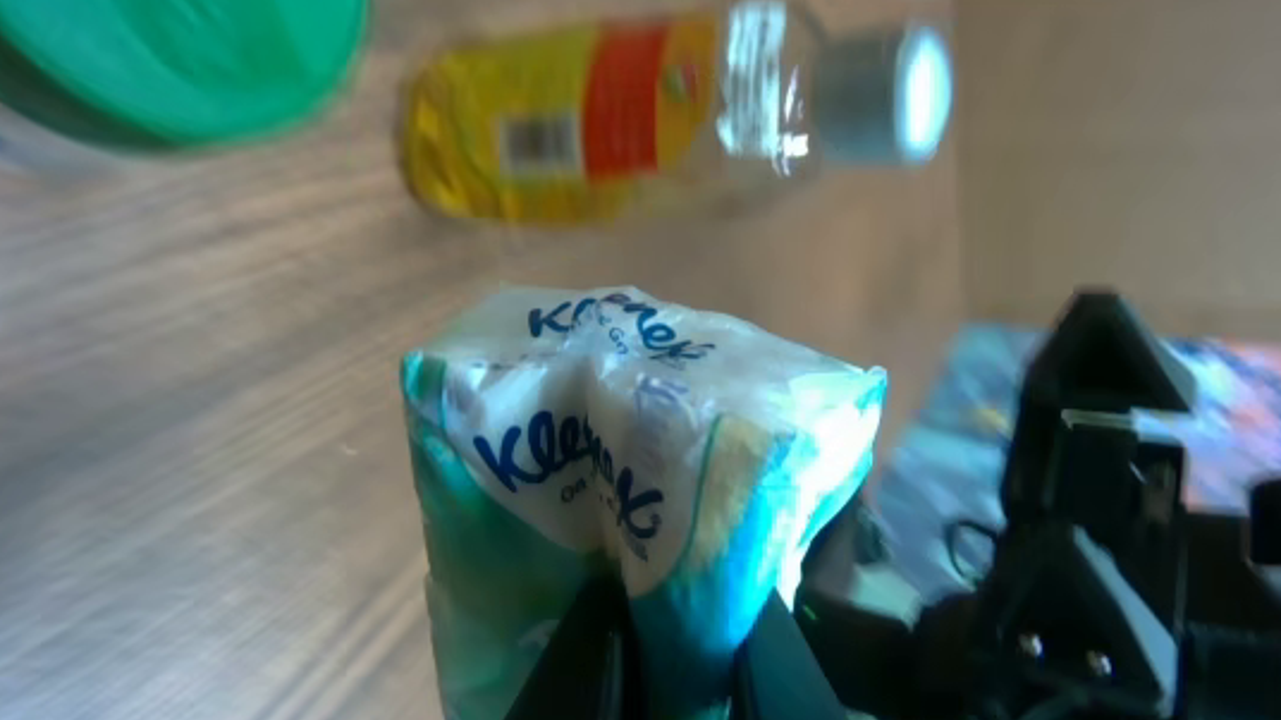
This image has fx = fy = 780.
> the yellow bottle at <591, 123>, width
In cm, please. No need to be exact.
5 cm.
